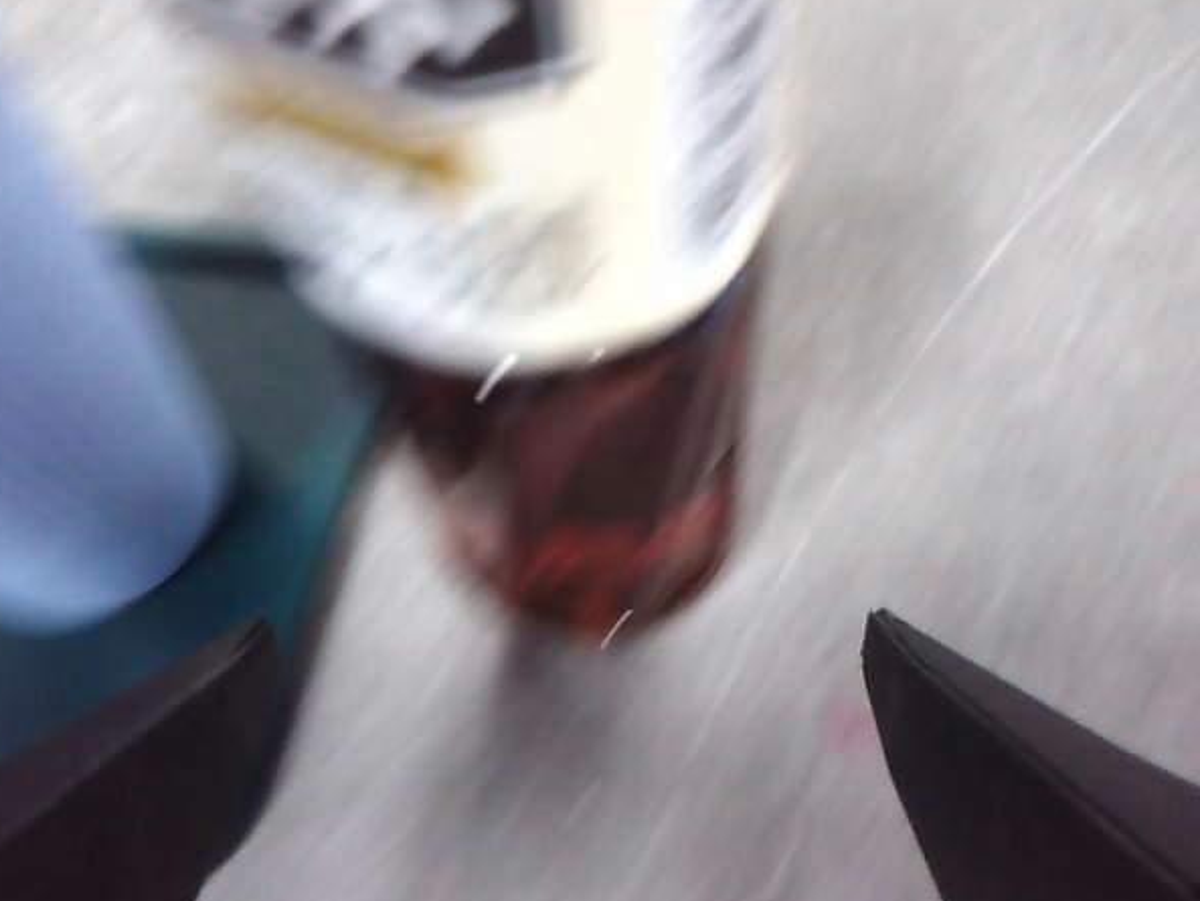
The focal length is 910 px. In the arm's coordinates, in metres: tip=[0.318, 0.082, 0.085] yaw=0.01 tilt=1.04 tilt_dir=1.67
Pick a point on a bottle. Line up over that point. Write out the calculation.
Bottle: pixel (583, 470)
Going straight down, the gripper lands at: (619, 780)
Gap right in the image ≈ 0.003 m
Gap up in the image ≈ 0.020 m
Image right, in the arm's axes = (cos(yaw), sin(yaw)) = (cos(0.01), sin(0.01)) = (1.000, 0.010)
Image up, in the arm's axes = (-sin(yaw), cos(yaw)) = (-0.010, 1.000)
Move = gap right · image right + gap up · image up = 0.003 · (1.000, 0.010) + 0.020 · (-0.010, 1.000) = (0.003, 0.020) m
Target = tip + move = (0.318, 0.082) + (0.003, 0.020) = (0.321, 0.102) m
Distance to move = √(0.003² + 0.020²) = 0.02022 m
Lined up to begin with (within 0.02 m)? 0.02022 ≥ 0.02, so no
